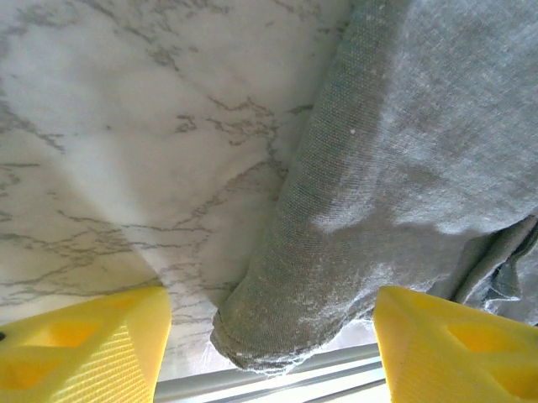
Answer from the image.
The depth of the grey cloth seen at (415, 165) is 0.084 m.
With respect to the gripper tips, the lateral displacement of the grey cloth seen at (415, 165) is 0.037 m to the right.
The gripper, to aim squarely at the grey cloth seen at (415, 165), must move in the image up.
